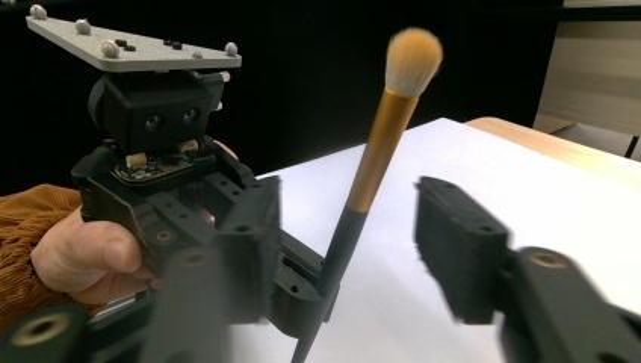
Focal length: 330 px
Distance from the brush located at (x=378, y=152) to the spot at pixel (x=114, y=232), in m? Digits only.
0.117

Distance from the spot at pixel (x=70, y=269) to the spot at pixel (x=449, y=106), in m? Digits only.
1.497

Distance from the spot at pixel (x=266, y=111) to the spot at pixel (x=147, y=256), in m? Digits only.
0.866

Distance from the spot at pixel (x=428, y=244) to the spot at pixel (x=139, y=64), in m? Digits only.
0.125

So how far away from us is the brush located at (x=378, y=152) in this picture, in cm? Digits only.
8.4

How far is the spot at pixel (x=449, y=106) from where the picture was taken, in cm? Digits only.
143.9

